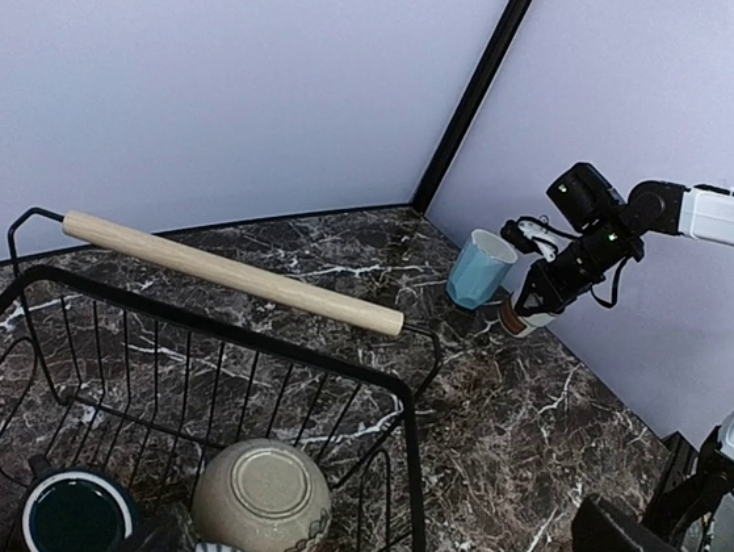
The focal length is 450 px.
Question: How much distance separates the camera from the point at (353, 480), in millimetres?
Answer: Maybe 410 mm.

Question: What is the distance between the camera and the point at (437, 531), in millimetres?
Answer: Estimated at 392 mm.

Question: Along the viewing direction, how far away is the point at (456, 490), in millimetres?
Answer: About 437 mm from the camera.

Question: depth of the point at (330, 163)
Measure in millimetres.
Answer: Estimated at 762 mm.

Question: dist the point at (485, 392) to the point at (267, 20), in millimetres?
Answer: Around 566 mm, point to point.

